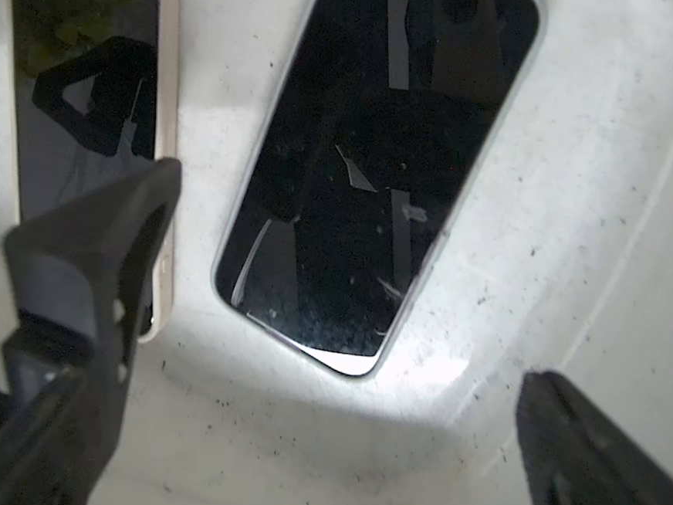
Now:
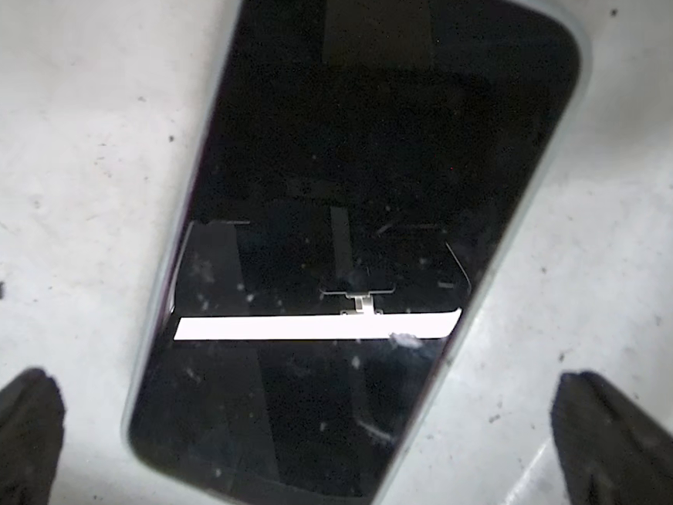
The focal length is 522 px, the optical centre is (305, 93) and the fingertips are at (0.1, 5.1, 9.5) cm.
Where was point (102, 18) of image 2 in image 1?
out of view
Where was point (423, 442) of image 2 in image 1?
[427, 316]
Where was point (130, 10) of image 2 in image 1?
out of view
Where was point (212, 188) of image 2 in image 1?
[293, 99]
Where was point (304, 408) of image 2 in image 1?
[339, 262]
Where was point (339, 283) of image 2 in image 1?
[371, 185]
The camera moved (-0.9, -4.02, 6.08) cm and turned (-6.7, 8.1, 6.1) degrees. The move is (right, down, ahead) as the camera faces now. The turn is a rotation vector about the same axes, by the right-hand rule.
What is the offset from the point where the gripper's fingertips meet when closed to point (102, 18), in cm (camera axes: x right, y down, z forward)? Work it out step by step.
In image 1: out of view, so can't triangulate
Depth by eye ≈ 12.4 cm
Right of the camera = (x − centre x) × depth ÷ focal length = (102 − 305) × 12.4 ÷ 522 = -4.8 cm
Down from the camera = (y − centre y) × depth ÷ focal length = (18 − 93) × 12.4 ÷ 522 = -1.8 cm
From the fingertips = (right, down, depth) − fingertips = (-4.8, -1.8, 12.4) − (0.1, 5.1, 9.5) = (-4.9, -6.9, 2.9) cm
Between the fingers? no
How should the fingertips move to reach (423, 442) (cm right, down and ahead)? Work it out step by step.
In image 1: (427, 316)
Lens distortion: small
With the camera's turn undone = (427, 316) rotated by (6.7, -8.1, -6.1) degrees = (366, 233)
Parallax in y = 233 − 442 = -209 px
Pixels from centre = 233 − 93 = 140 px
Depth = (focal length × move down − pixels from centre × move ahead) ÷ parallax = (522 × (-4.02) − 140 × 6.08) ÷ (-209) = (-2098.44 − 851.2) ÷ (-209) = -2949.64 ÷ (-209) = 14.1 cm
Right of the camera ≈ 3.2 cm
Down from the camera ≈ 8.8 cm
From the fingertips = (right, down, depth) − fingertips = (3.2, 8.8, 14.1) − (0.1, 5.1, 9.5) = (3.1, 3.7, 4.6) cm
Between the fingers? no
